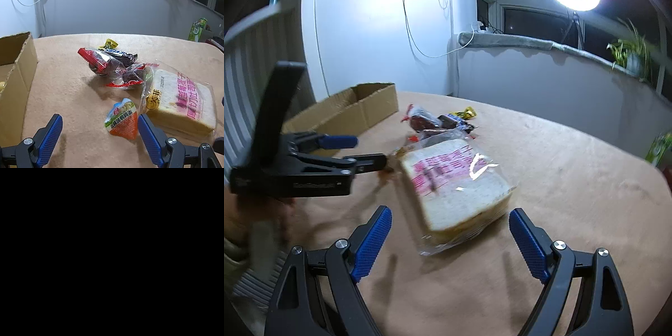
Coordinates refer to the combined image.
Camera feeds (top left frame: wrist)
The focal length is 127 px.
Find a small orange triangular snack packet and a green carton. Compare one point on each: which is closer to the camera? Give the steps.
Small orange triangular snack packet: pixel (123, 122), depth ≈ 12.6 cm
Green carton: pixel (197, 27), depth ≈ 69.3 cm
Depths: 12.6 < 69.3
Closer: small orange triangular snack packet
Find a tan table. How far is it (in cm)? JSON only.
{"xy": [82, 161], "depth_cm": 10.9}
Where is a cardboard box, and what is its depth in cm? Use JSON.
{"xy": [10, 89], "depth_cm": 10.6}
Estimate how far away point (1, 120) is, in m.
0.08
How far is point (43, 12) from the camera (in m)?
0.59
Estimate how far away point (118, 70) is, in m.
0.18
